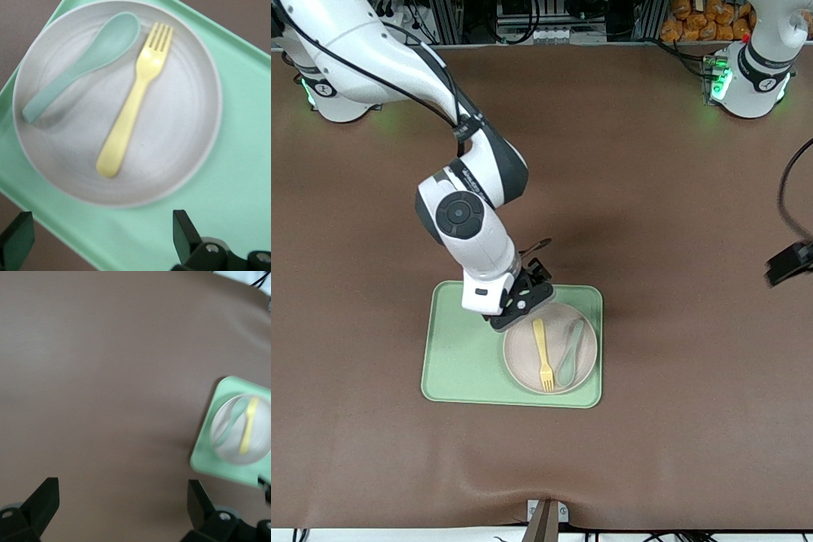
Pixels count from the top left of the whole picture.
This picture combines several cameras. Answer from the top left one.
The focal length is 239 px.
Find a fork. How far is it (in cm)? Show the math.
Location: (133, 111)
Edge pixels: (105, 176), (165, 24)
Span in pixels = √((165 − 105)² + (176 − 24)²) = 163 px
Real span ≈ 16.3 cm
Distance = focal length × real span / span in pixels = 239 × 16.3 / 163 = 23.9 cm
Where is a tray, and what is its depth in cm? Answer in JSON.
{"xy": [265, 166], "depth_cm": 23.2}
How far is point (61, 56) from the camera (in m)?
0.251
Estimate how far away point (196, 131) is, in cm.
24.0
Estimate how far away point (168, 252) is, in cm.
23.8
